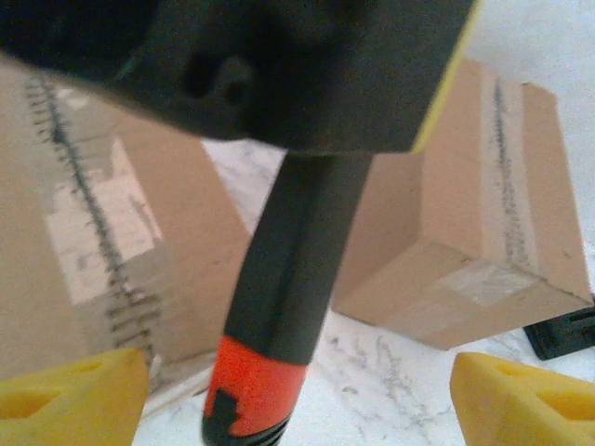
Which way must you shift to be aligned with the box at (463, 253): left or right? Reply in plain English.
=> To bring the tool in line with the box at (463, 253), nudge it right.
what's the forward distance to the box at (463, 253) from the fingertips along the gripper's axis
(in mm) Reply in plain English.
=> For the fingertips to be even with the box at (463, 253), the arm must advance 139 mm.
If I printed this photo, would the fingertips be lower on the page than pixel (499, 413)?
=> No.
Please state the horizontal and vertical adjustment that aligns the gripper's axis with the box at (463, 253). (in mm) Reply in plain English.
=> Aligning the claw with the box at (463, 253) in the end effector's frame takes 105 mm to the right and 43 mm down.
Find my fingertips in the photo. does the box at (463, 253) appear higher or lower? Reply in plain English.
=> The box at (463, 253) is higher in the photo.
